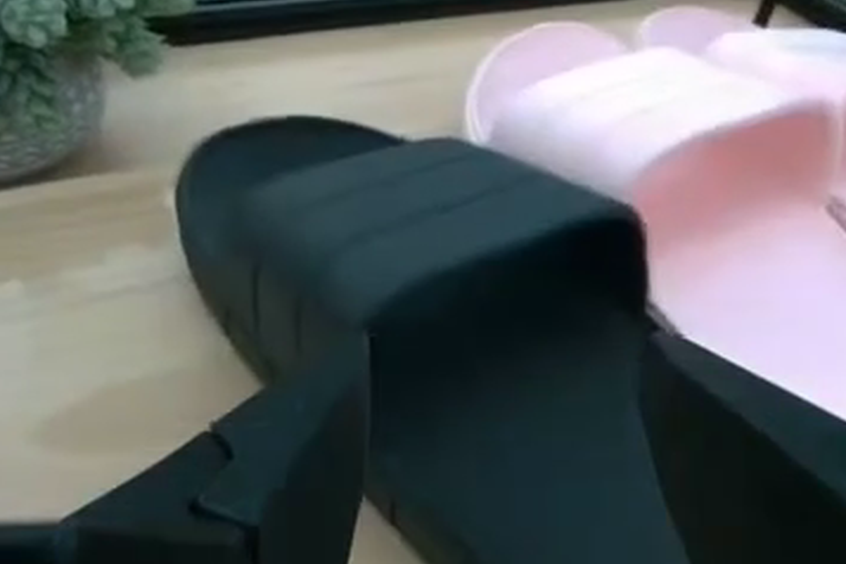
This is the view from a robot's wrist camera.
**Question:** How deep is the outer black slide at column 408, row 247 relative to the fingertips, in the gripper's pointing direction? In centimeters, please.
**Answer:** 5.8 cm.

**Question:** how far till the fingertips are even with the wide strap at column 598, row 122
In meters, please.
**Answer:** Roughly 0.136 m.

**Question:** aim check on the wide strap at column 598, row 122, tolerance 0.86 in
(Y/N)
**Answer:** N

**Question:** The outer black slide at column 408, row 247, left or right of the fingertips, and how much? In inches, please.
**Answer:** About 0.7 in left, I think.

